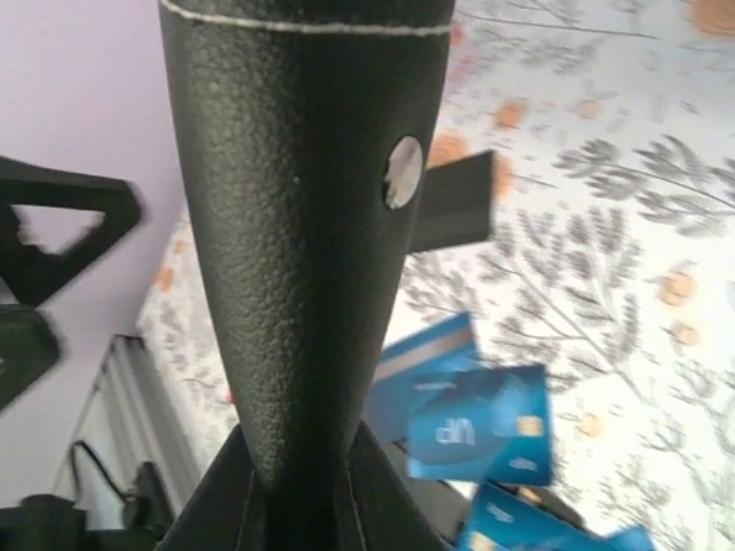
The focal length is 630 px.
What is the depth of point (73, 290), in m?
0.734
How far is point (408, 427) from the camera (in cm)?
34.6
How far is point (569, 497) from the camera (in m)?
0.266
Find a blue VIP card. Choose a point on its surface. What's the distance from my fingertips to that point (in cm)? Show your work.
Where the fingertips would meet: at (309, 452), depth ≈ 9.5 cm
Blue VIP card: at (481, 420), depth ≈ 31.0 cm
Ahead = object depth - fingertip depth = 31.0 - 9.5 = 21.5 cm
Right of the fingertips ≈ 9.0 cm
Down from the fingertips ≈ 6.1 cm
Distance = √(ahead² + right² + down²) = √(21.5² + 9.0² + 6.1²) = 24.1 cm
